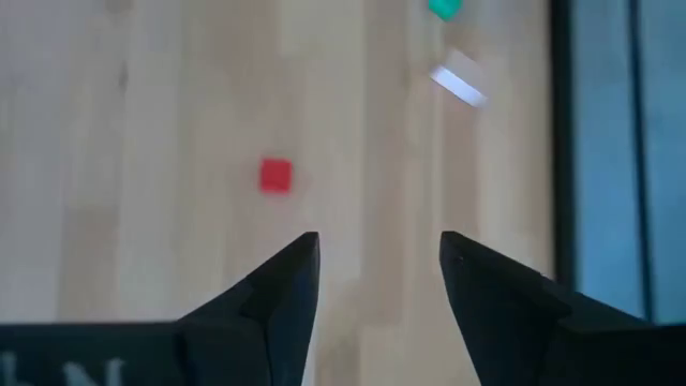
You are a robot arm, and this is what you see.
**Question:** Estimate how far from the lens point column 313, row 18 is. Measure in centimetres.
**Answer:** 37.2 cm

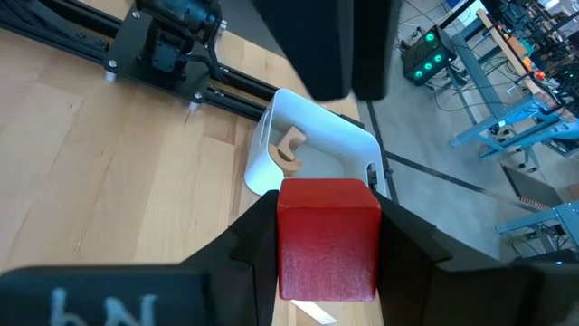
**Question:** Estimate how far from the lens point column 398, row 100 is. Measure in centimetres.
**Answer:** 288.7 cm

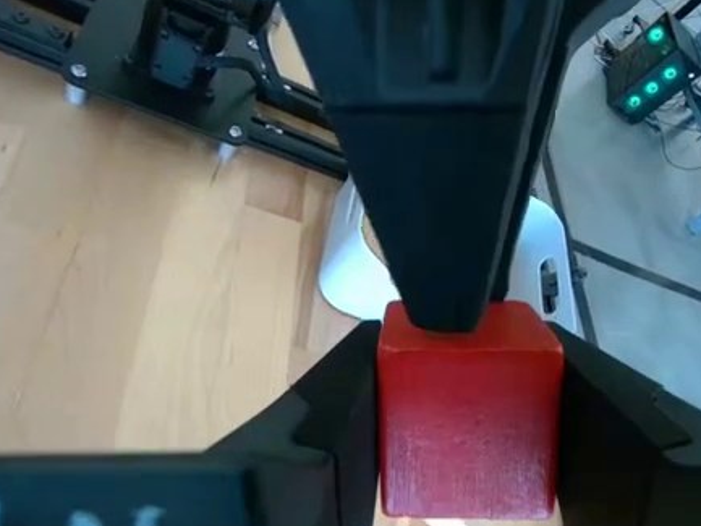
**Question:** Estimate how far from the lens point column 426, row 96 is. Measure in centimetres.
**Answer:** 6.4 cm

